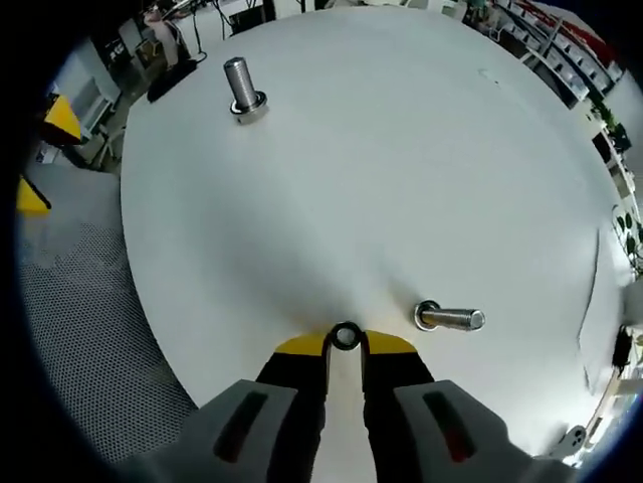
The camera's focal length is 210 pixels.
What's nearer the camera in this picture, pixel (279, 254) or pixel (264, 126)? Should be pixel (279, 254).
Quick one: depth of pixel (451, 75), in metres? Roughly 0.210 metres.
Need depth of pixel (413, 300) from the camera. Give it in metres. The depth is 0.128 metres.
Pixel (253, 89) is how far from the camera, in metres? 0.145 metres.
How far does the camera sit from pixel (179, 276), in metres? Estimated at 0.130 metres.
